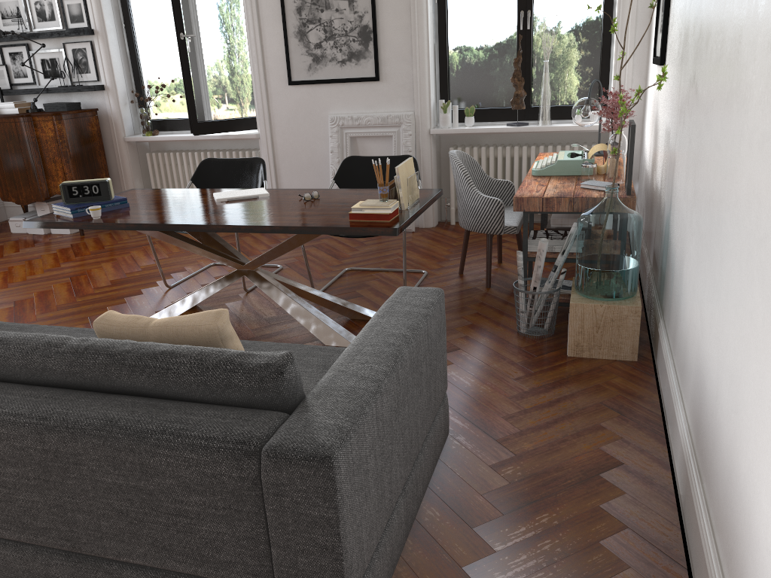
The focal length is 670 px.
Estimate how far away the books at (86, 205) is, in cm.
398.0
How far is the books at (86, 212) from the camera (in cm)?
400.7
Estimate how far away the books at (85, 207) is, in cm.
398.5
